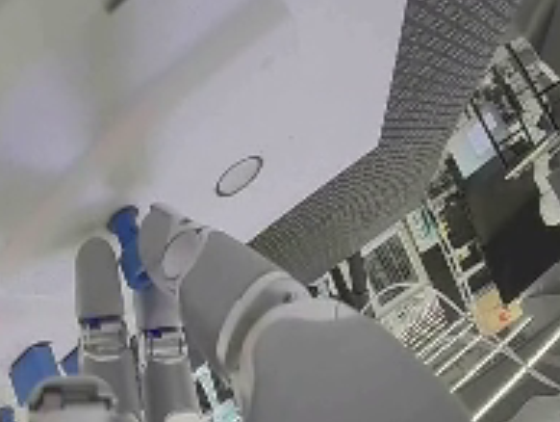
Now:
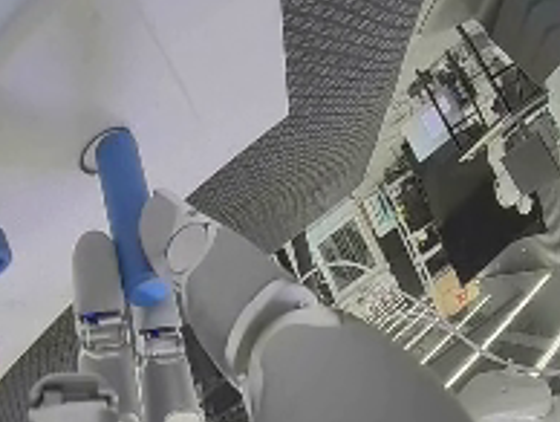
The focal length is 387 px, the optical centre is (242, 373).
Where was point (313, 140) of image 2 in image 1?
[390, 160]
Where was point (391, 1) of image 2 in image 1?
[480, 35]
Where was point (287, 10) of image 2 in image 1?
[399, 40]
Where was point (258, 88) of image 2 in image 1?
[362, 110]
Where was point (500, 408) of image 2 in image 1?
out of view
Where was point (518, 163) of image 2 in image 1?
out of view
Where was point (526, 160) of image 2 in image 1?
out of view
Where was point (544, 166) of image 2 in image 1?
out of view
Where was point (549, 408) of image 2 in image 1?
out of view
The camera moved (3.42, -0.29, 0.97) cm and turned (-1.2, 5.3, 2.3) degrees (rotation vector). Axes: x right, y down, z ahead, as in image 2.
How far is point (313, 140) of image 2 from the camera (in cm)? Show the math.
Match in image 1: (390, 160)
Lens distortion: too large to triangulate
Depth by eye: about 29.6 cm
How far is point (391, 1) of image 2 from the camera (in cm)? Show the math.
Match in image 1: (480, 35)
Lens distortion: too large to triangulate
Depth by eye: about 16.5 cm
